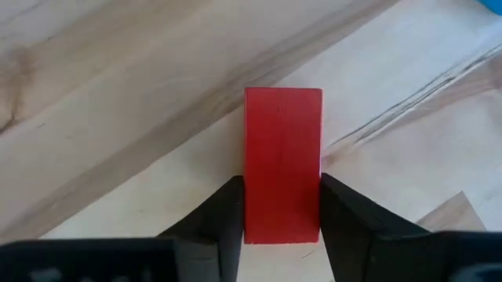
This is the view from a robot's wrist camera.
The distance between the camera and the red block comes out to 9.1 centimetres.
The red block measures 2.7 centimetres across.
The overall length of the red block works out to 5.7 centimetres.
